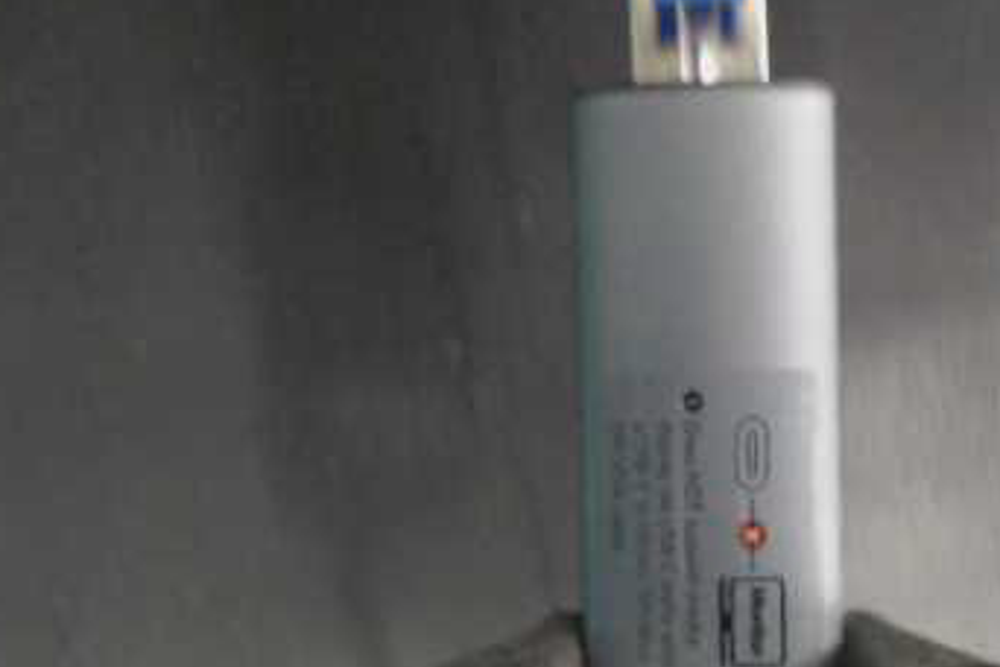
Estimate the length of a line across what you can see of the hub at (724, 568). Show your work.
Actual span ≈ 2.1 cm
Endpoints: (584, 571), (838, 566)
Span in the image = √((838 - 584)² + (571 - 566)²) = 254 px
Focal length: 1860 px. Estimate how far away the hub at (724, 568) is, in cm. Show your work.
Distance from the camera = focal length · actual span / span in the image = 1860 · 2.1 / 254 = 15.4 cm
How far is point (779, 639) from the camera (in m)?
0.150
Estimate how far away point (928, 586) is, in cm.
23.2
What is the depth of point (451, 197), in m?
0.226
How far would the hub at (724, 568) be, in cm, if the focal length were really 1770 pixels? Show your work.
Distance from the camera = focal length · actual span / span in the image = 1770 · 2.1 / 254 = 14.6 cm
